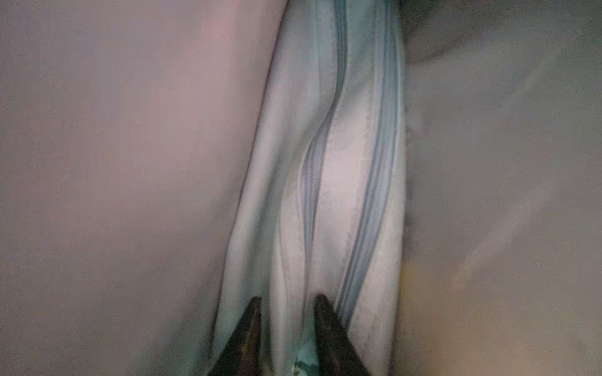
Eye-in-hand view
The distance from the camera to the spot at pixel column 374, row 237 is 0.087 metres.
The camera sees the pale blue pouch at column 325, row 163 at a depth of 0.092 metres.
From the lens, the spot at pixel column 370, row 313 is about 0.084 metres away.
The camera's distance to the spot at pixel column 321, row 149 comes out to 0.093 metres.
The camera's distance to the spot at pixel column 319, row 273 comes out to 0.090 metres.
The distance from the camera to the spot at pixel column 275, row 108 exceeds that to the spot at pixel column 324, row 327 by 0.033 metres.
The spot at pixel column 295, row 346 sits 0.086 metres from the camera.
